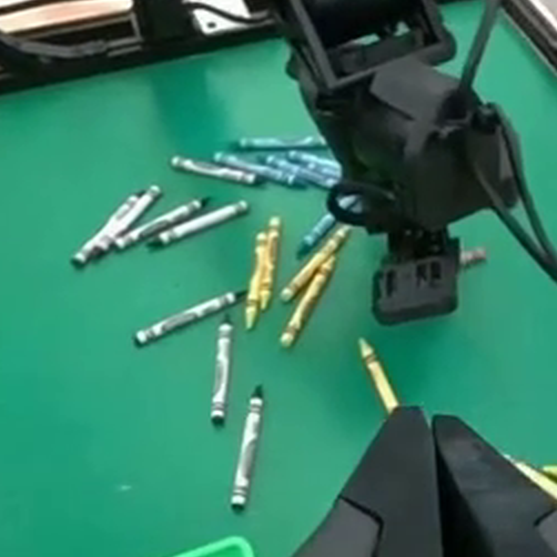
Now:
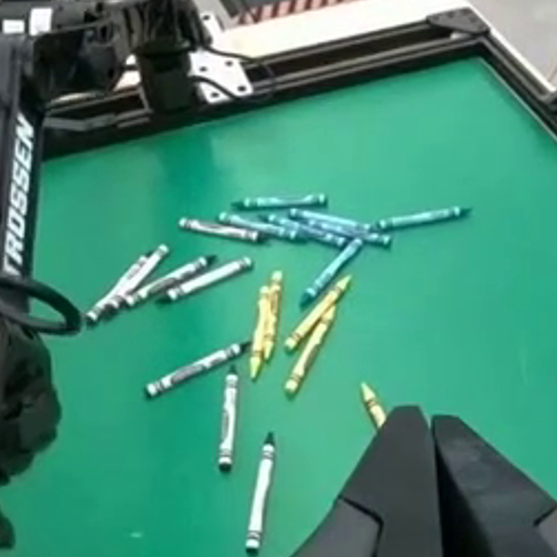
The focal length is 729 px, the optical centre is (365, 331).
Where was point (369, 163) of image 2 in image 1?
hidden
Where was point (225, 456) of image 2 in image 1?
[217, 409]
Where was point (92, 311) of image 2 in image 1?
[80, 253]
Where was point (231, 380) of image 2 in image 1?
[225, 330]
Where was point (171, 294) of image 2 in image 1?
[164, 237]
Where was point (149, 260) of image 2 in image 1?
[140, 201]
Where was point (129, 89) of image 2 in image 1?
[120, 15]
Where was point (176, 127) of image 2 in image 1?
[170, 58]
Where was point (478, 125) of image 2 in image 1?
[486, 70]
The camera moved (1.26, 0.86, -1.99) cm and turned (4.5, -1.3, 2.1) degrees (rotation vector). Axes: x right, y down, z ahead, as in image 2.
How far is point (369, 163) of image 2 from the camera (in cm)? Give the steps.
Match in image 1: hidden, so can't triangulate
Depth by eye: about 80.4 cm
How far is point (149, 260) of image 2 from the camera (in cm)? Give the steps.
Match in image 1: (140, 201)
Lens distortion: small
Without the rotation = (140, 201) rotated by (-4.5, 1.3, -2.1) degrees = (157, 268)
Shift in x = 157 - 149 = 8 px, too small to triangulate
Depth by eye: about 70.4 cm
